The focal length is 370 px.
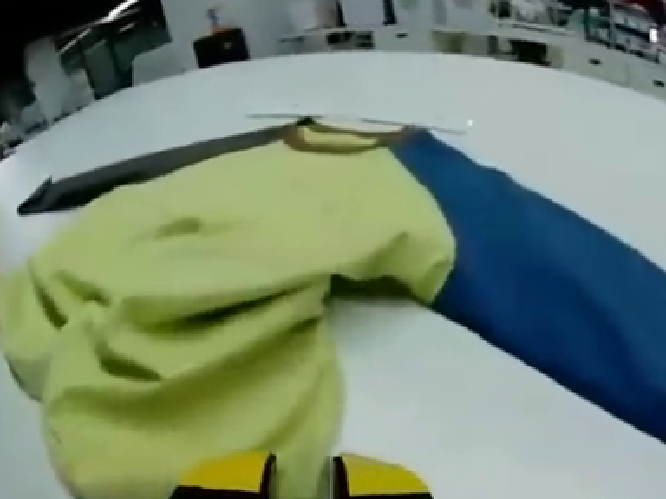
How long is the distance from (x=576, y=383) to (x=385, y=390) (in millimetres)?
81

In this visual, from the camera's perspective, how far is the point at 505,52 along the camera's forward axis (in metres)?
3.726

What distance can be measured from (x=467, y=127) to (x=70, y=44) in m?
5.876

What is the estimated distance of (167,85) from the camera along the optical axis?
3.558ft

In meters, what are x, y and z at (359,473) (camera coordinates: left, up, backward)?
(-0.009, -0.061, -0.088)

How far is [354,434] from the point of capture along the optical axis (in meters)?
0.119

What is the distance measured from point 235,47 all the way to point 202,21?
1.587ft

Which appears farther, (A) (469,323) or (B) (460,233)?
(B) (460,233)

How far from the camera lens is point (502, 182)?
243 mm

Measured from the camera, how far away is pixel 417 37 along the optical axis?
1.933 metres

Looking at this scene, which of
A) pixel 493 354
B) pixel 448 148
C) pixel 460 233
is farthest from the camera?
pixel 448 148

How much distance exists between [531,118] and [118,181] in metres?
0.482

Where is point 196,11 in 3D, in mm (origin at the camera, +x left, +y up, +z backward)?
(1033, 1990, -2404)

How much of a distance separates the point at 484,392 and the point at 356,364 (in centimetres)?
5.3

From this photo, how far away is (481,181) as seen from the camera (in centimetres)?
24.6

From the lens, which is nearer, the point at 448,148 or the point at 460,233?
the point at 460,233

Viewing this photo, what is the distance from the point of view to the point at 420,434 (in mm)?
116

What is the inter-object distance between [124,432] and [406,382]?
0.112 m

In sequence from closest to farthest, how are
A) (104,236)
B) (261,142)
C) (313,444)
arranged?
(313,444)
(104,236)
(261,142)

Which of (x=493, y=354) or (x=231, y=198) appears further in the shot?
(x=231, y=198)

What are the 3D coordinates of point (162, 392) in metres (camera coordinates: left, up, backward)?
(0.062, -0.052, -0.117)

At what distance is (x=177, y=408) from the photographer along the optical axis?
4.68 inches

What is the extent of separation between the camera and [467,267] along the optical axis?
17.4 cm
